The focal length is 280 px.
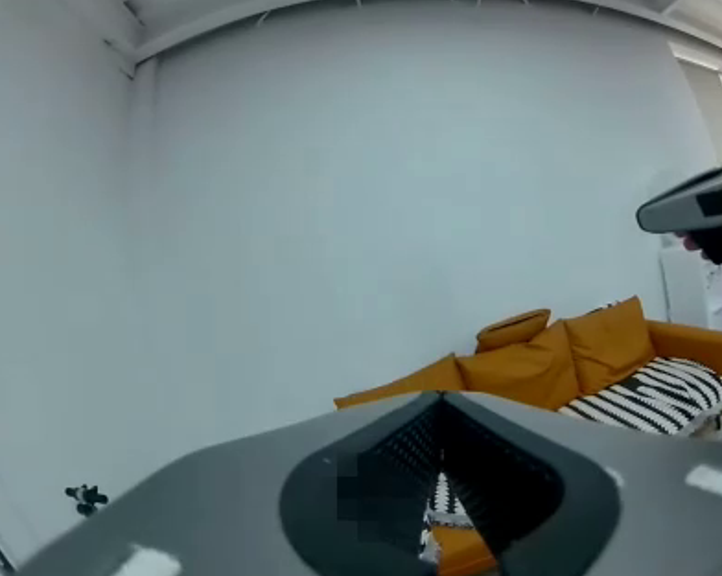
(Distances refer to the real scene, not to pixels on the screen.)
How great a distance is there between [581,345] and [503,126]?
1.191m

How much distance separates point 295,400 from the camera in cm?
133.8

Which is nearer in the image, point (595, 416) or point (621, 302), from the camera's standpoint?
point (595, 416)

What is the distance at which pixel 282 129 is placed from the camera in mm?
1293

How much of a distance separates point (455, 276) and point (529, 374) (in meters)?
0.549

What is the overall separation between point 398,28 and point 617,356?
6.995 ft

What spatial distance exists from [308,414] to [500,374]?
90.9cm

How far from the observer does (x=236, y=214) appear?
132.9cm

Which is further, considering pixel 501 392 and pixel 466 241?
pixel 466 241

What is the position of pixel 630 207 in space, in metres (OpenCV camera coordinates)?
(1.560, -0.470, 1.083)

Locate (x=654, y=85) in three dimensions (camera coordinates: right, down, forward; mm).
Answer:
(2091, -1560, 980)

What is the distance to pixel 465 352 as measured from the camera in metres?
1.233

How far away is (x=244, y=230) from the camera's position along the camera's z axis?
132.8cm

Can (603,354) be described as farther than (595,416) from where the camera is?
Yes

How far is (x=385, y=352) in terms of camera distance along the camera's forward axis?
50.27 inches

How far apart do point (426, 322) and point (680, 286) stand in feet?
5.286

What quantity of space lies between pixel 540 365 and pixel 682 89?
2723mm

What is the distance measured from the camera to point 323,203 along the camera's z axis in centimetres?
128.1

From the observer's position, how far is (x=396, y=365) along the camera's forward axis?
1273 millimetres

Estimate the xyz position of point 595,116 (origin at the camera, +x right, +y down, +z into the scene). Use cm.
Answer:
(135.5, -105.7, 108.3)

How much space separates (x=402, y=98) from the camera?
4.002 ft
